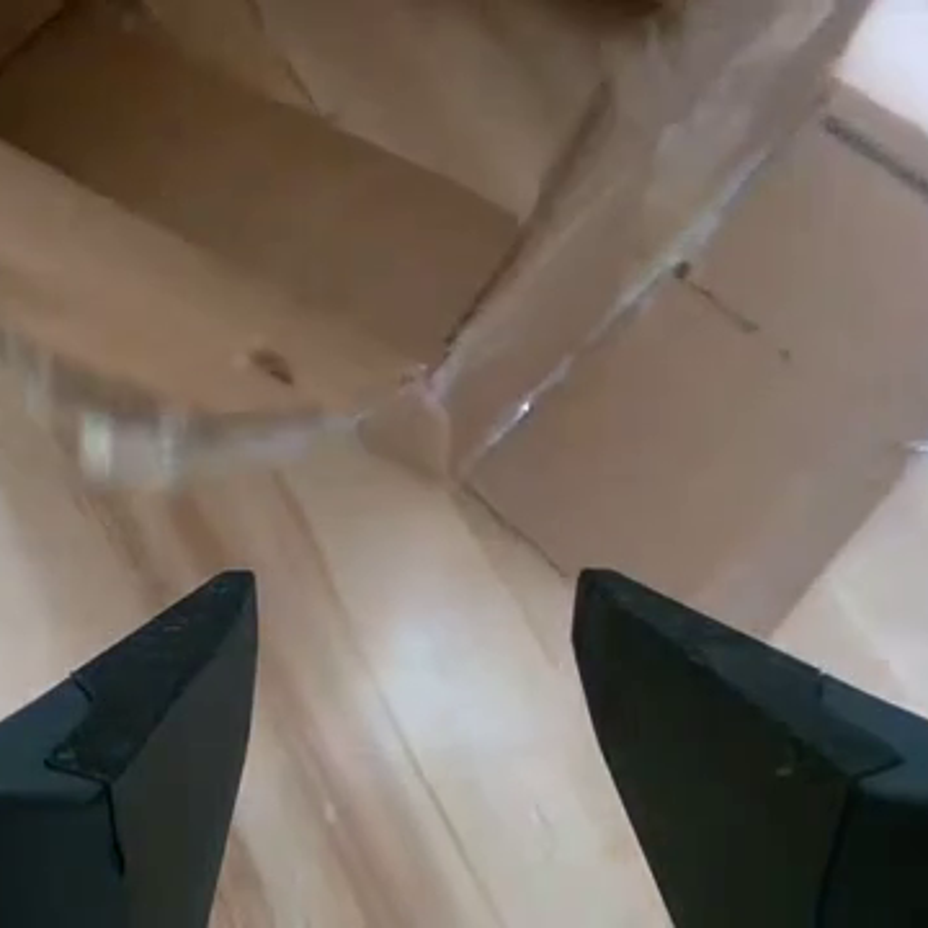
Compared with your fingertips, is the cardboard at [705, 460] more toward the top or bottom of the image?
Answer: top
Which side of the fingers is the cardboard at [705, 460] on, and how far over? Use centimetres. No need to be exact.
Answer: 11 cm to the right
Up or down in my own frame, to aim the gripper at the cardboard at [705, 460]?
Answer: down
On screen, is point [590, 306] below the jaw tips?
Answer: no
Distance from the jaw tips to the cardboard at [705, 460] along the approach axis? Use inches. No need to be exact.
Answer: 6 in
